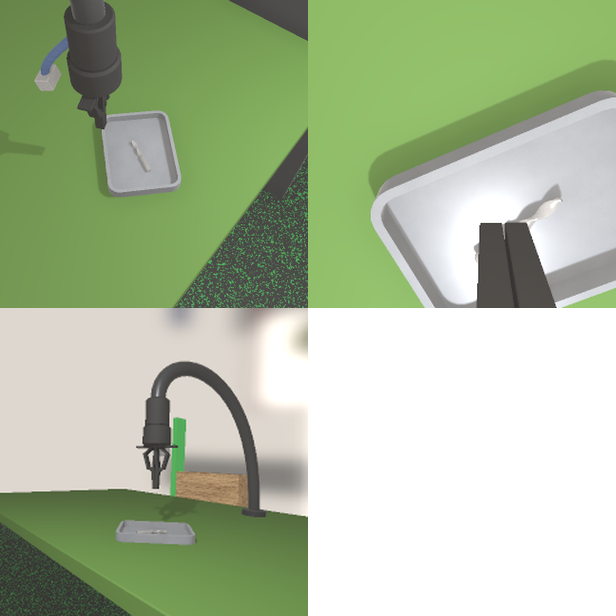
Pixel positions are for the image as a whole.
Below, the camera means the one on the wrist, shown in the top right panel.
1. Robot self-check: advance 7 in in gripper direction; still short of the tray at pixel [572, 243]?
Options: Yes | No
No
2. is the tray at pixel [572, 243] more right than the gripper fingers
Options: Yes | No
Yes
